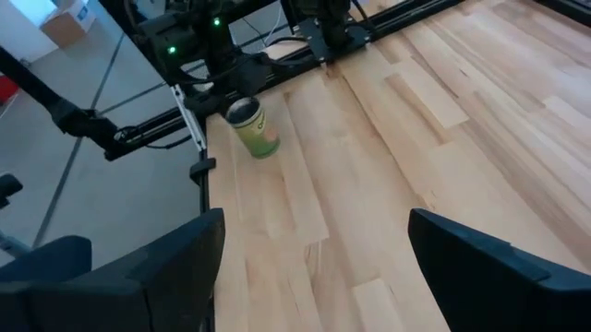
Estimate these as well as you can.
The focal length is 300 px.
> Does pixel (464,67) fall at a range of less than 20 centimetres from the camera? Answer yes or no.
No.
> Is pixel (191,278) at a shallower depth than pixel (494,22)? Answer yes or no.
Yes.
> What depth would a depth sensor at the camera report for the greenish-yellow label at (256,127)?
The photo places the greenish-yellow label at (256,127) at a depth of 53.2 centimetres.
